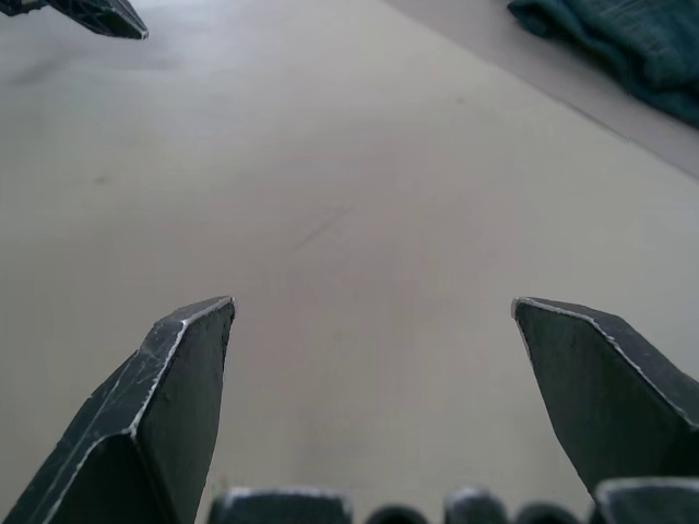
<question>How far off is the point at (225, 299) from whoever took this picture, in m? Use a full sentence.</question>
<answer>In this image, the depth of the point at (225, 299) is roughly 0.103 m.</answer>
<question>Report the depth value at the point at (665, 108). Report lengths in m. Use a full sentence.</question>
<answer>From the viewpoint of this photo, the point at (665, 108) is 0.298 m away.</answer>
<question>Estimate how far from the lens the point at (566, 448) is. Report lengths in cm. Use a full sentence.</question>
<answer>The distance between the lens and the point at (566, 448) is 8.3 cm.</answer>
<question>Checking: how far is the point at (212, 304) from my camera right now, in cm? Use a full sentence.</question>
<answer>Along the camera's viewing axis, the point at (212, 304) is 9.7 cm out.</answer>
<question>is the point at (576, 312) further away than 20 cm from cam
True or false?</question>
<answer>false</answer>
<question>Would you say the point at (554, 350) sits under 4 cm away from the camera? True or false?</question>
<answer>false</answer>
